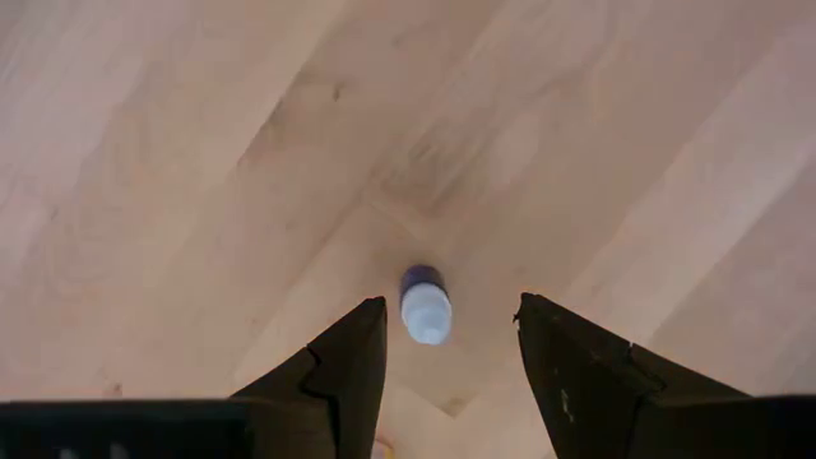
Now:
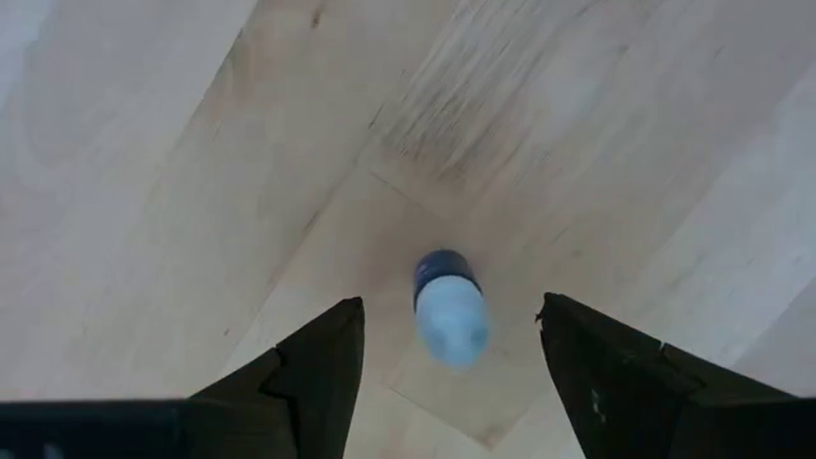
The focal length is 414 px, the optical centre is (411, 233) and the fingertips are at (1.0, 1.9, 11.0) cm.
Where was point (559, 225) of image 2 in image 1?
[509, 248]
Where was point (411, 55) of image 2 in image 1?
[406, 123]
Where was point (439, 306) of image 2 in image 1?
[418, 305]
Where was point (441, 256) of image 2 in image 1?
[420, 269]
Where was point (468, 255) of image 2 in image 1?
[441, 269]
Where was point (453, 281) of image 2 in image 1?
[428, 287]
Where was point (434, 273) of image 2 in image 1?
[414, 281]
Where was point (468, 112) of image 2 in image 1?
[446, 164]
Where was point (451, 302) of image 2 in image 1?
[427, 303]
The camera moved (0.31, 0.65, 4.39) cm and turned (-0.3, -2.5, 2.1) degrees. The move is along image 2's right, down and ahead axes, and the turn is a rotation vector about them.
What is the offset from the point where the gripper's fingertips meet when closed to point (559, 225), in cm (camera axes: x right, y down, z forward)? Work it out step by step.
Match in image 1: (509, 248)
Lens distortion: small
Corrected for the turn = (509, 248) rotated by (0.3, 2.5, -2.1) degrees = (529, 242)
Shift in x = 529 − 559 = -30 px
Pixels from centre = 529 − 411 = 118 px
Depth = (focal length × move right − pixels from centre × move ahead) / shift = (414 × 0.31 − 118 × 4.39) / (-30) = (128.34 − 518.02) / (-30) = -389.68 / (-30) = 13.0 cm
Right of the camera = (x − centre x) × depth / focal length = (559 − 411) × 13.0 / 414 = 4.6 cm
Down from the camera = (y − centre y) × depth / focal length = (225 − 233) × 13.0 / 414 = -0.3 cm
Offset = (right, down, depth) − fingertips = (4.6, -0.3, 13.0) − (1.0, 1.9, 11.0) = (3.6, -2.2, 2.0) cm
Would the fingertips close on that exact spot? no
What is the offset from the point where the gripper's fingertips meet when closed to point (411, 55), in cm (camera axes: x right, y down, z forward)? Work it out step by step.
Match in image 1: (406, 123)
Lens distortion: small
Corrected for the turn = (406, 123) rotated by (0.3, 2.5, -2.1) degrees = (420, 121)
Shift in y = 121 − 55 = 66 px
Pixels from centre = 121 − 233 = -112 px
Depth = (focal length × move down − pixels from centre × move ahead) / shift = (414 × 0.65 − (-112) × 4.39) / 66 = (269.1 − (-491.68)) / 66 = 760.78 / 66 = 11.5 cm
Right of the camera = (x − centre x) × depth / focal length = (411 − 411) × 11.5 / 414 = 0.0 cm
Down from the camera = (y − centre y) × depth / focal length = (55 − 233) × 11.5 / 414 = -4.9 cm
Offset = (right, down, depth) − fingertips = (0.0, -4.9, 11.5) − (1.0, 1.9, 11.0) = (-1.0, -6.8, 0.5) cm
Would the fingertips close on that exact spot? no
